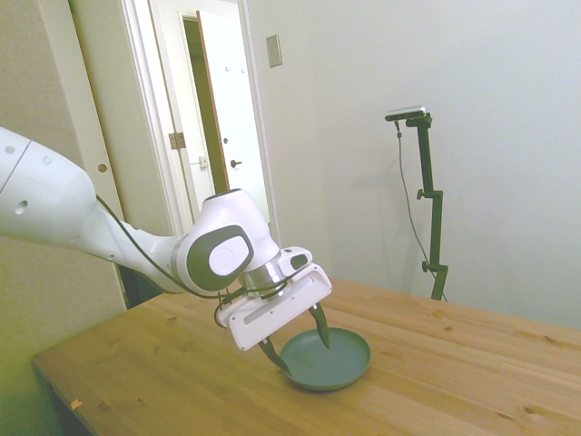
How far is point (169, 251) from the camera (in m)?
0.546
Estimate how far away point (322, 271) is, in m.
0.642
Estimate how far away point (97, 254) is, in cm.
51.6
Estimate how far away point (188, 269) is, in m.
0.495
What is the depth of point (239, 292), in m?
0.606
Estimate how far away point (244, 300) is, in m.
0.606
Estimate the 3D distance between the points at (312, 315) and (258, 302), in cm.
11.2
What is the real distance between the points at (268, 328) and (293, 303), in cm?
6.0
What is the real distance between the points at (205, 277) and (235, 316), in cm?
12.7
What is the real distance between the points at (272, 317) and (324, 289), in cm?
10.7
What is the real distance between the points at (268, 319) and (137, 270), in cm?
22.9
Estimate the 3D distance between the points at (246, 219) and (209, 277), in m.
0.113
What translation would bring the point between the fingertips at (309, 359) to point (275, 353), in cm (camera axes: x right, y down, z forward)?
-6.1, -2.5, -3.8
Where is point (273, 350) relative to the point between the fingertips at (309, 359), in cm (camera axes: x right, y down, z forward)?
-6.4, -3.2, -4.0
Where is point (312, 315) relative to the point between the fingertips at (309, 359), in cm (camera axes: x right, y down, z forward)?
0.6, -8.6, -1.5
